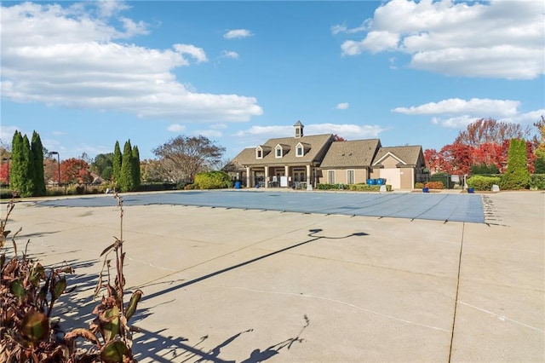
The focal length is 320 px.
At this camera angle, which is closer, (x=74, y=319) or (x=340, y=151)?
(x=74, y=319)

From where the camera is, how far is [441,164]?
42969mm

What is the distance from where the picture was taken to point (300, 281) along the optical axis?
16.6 feet

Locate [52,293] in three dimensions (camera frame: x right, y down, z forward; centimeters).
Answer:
(-151, 77, 218)

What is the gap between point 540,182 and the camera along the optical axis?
2998cm

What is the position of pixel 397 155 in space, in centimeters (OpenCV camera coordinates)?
(1458, -303, 3719)

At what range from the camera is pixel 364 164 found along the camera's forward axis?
37.7 meters

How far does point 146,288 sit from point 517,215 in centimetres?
1415

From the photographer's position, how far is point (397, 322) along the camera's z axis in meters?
3.64

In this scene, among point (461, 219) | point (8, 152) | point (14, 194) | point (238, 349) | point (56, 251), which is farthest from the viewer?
point (8, 152)

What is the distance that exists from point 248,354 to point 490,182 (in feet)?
113

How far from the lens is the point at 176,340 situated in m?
3.30

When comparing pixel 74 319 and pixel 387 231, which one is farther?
pixel 387 231

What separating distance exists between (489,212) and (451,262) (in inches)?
380

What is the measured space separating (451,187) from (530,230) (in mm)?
30472

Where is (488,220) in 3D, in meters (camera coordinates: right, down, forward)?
(7.70, 1.38, 11.36)

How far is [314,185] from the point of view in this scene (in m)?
40.3

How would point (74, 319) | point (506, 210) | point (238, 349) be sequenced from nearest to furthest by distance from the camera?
1. point (238, 349)
2. point (74, 319)
3. point (506, 210)

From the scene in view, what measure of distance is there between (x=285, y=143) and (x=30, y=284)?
43874mm

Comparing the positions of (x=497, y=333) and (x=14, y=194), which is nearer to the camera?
(x=497, y=333)

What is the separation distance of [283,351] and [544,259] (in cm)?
611

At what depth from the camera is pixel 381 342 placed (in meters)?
3.22

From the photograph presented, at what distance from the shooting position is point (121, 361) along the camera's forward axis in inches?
60.0
